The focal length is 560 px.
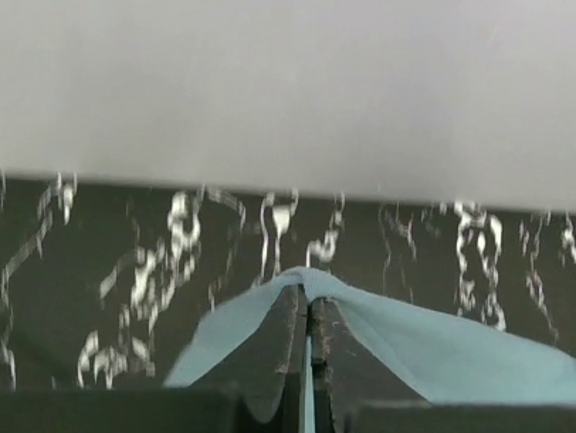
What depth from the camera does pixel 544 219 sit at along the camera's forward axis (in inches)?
17.99

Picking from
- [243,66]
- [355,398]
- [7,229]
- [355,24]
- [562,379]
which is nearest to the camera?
[355,398]

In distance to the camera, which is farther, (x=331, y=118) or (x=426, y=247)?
(x=426, y=247)

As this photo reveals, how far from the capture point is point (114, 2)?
0.946 feet

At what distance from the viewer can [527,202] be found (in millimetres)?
454

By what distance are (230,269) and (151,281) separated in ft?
0.192

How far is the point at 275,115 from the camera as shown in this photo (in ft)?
1.202

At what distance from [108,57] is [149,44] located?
0.029 meters

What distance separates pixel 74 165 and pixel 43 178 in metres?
0.033

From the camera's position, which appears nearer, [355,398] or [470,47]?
[355,398]

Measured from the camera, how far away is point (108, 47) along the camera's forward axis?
318 mm

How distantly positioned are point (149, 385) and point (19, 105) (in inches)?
8.00

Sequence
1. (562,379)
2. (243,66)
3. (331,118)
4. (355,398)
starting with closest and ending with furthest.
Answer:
(355,398) → (243,66) → (331,118) → (562,379)

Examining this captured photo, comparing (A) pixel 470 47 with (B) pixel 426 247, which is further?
(B) pixel 426 247

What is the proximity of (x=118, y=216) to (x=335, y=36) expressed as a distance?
0.750 ft

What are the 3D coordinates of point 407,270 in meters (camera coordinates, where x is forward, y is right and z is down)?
(0.428, 0.094, 0.042)

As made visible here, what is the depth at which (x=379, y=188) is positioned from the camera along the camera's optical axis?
0.444 metres

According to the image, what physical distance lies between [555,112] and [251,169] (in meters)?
0.218

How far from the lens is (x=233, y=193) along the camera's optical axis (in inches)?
17.73

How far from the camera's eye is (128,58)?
325mm

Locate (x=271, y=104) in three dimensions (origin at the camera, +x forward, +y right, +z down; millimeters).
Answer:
(356, -10, -71)

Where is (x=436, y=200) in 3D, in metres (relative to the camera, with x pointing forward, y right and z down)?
(0.457, 0.124, -0.013)

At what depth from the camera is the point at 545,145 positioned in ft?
1.249
